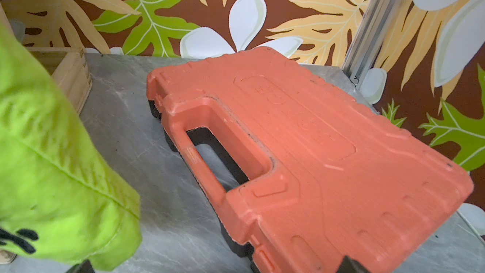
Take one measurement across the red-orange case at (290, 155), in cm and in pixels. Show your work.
True span ≈ 25.3 cm
Edges: (201, 61), (396, 267)
Apparent span = sqrt((396 - 201)^2 + (267 - 61)^2) = 284 px
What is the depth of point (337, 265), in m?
0.140
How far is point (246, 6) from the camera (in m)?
0.423
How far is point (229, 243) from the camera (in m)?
0.199
